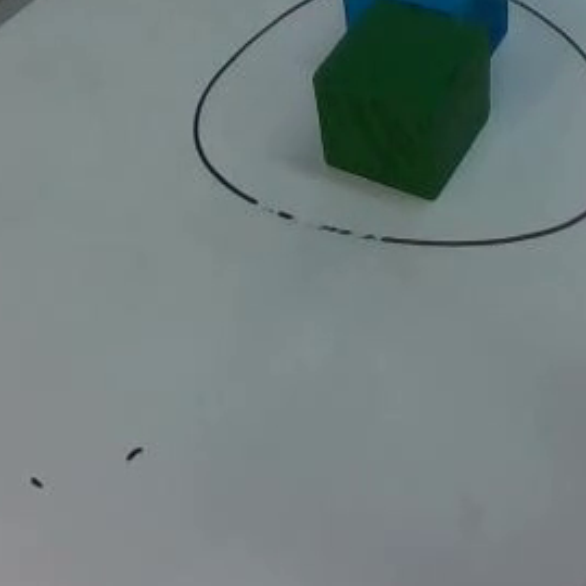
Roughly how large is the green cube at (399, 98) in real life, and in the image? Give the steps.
True size ≈ 6.6 cm
Edges: (371, 178), (430, 12)
Apparent size = sqrt((430 - 371)^2 + (178 - 12)^2) = 176 px
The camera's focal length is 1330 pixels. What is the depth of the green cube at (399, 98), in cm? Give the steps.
Depth = focal length * true size / apparent size = 1330 * 6.6 / 176 = 49.9 cm
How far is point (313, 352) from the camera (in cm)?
47.1
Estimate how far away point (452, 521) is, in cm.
42.2
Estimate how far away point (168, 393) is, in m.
0.469
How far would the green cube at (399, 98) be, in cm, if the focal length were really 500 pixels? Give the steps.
Depth = focal length * true size / apparent size = 500 * 6.6 / 176 = 18.8 cm
